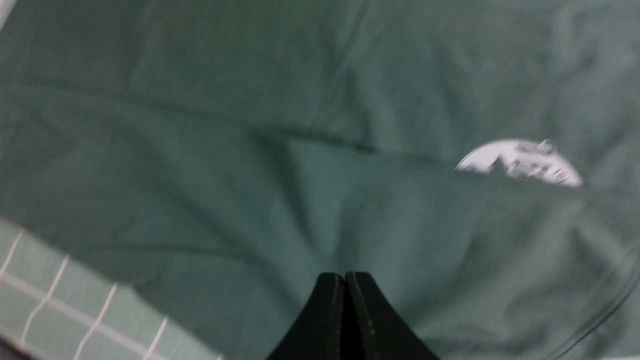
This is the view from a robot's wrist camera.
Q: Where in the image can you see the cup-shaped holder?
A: no cup-shaped holder in this image
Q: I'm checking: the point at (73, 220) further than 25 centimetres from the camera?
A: yes
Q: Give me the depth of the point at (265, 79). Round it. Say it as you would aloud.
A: thirty-five centimetres
